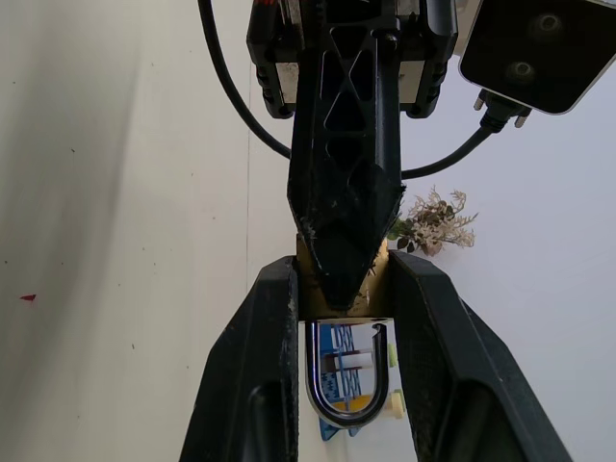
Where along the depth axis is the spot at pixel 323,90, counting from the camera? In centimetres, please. approximately 9.6 cm
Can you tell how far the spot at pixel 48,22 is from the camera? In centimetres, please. approximately 20.4 cm
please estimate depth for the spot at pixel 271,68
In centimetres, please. approximately 11.9 cm
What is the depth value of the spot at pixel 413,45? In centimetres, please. approximately 11.0 cm
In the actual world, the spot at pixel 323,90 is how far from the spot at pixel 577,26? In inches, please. approximately 3.5 in
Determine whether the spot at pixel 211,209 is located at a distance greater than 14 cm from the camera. yes
